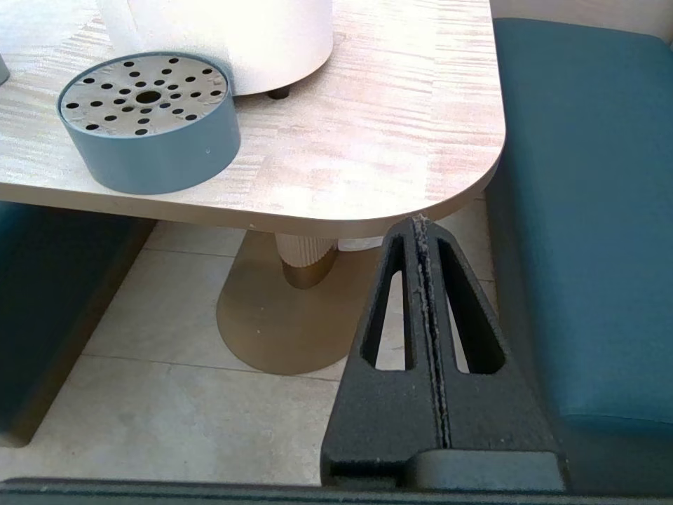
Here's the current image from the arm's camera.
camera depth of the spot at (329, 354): 106.3 cm.
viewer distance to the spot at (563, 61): 110.4 cm.
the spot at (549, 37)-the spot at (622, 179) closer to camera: The spot at (622, 179).
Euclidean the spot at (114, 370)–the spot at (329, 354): 48.3 cm.
